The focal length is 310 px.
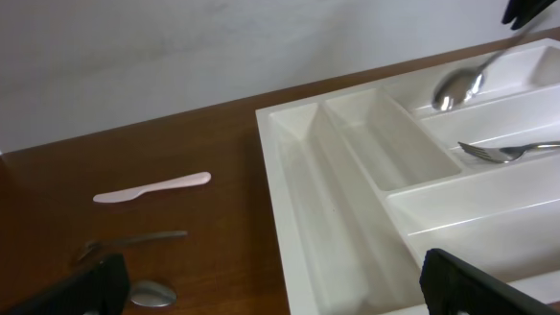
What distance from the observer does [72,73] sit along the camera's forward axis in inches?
21.76

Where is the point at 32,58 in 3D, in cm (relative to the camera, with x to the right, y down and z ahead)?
(-43.1, -17.3, 53.2)

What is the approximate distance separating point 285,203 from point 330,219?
0.066 meters

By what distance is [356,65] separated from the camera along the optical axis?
597 millimetres

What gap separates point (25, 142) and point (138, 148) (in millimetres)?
281

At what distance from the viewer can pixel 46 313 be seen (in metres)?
0.063

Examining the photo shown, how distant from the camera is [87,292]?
0.075m

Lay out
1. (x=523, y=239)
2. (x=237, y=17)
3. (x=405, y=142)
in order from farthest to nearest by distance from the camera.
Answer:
(x=237, y=17), (x=405, y=142), (x=523, y=239)

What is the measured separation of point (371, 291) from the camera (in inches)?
9.97

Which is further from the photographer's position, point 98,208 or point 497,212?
point 98,208

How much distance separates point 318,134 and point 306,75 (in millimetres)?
208

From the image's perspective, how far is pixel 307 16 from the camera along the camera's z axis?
0.543m

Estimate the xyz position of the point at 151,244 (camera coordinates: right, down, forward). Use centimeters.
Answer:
(-14.1, 9.6, 34.1)

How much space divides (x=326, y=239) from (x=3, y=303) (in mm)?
337

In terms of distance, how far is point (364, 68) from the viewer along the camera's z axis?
602mm

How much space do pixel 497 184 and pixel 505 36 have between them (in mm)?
475

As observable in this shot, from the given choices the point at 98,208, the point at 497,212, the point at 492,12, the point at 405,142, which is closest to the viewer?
the point at 497,212

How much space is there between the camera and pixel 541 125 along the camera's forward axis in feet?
1.201

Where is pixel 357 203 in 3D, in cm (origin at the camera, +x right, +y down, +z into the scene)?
(7.9, 4.6, 31.8)

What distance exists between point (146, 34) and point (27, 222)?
342 mm

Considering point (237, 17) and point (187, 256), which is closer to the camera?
point (187, 256)

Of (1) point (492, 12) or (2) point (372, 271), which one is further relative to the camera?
(1) point (492, 12)

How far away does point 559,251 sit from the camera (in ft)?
0.810
